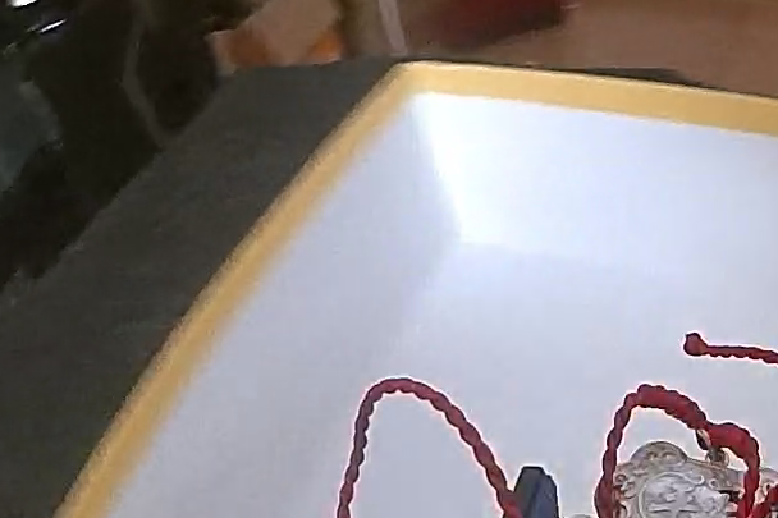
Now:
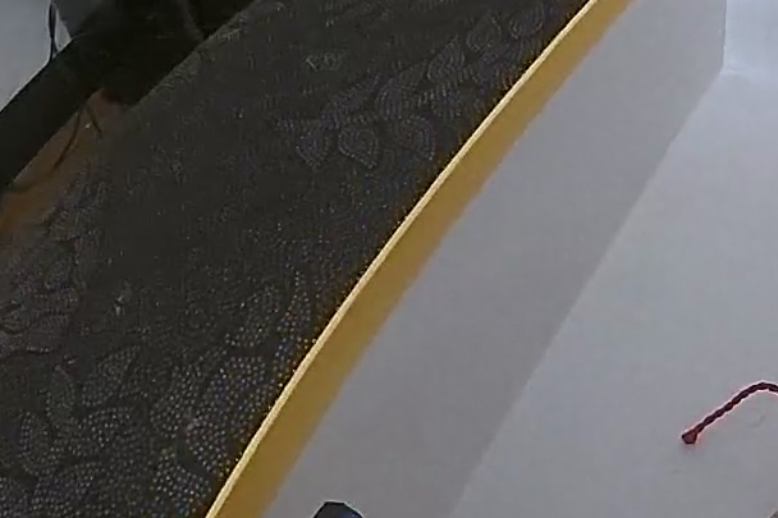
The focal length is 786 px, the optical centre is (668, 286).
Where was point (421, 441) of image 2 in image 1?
out of view
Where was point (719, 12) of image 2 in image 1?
[436, 192]
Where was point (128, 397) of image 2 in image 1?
out of view
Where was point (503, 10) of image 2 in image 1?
hidden
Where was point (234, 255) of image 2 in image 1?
[88, 440]
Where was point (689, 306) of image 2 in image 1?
[409, 457]
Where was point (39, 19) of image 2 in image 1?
out of view
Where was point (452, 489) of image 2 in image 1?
out of view
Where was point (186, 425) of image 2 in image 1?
out of view
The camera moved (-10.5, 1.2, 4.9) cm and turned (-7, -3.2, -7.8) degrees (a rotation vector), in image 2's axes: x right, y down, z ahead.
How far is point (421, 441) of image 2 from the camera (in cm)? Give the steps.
In image 1: out of view, so can't triangulate
Depth ≈ 19.4 cm
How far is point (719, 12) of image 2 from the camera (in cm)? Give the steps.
In image 1: (436, 192)
Lens distortion: too large to triangulate
Depth ≈ 32.2 cm
